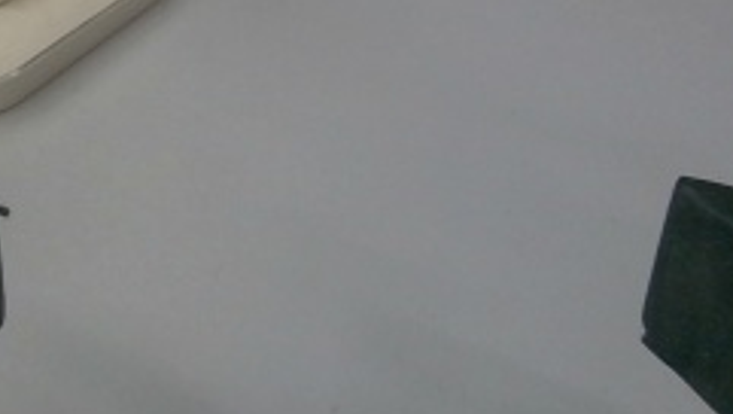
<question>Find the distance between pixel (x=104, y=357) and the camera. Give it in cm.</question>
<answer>Its depth is about 17.6 cm.</answer>
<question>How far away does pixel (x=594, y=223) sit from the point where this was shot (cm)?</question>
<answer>Approximately 23.4 cm.</answer>
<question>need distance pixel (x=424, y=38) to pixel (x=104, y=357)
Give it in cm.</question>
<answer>Roughly 20.5 cm in a straight line.</answer>
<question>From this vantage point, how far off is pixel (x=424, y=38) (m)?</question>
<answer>Roughly 0.310 m.</answer>
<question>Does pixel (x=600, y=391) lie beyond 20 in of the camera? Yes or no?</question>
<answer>no</answer>
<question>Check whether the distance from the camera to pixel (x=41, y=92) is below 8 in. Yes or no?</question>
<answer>no</answer>
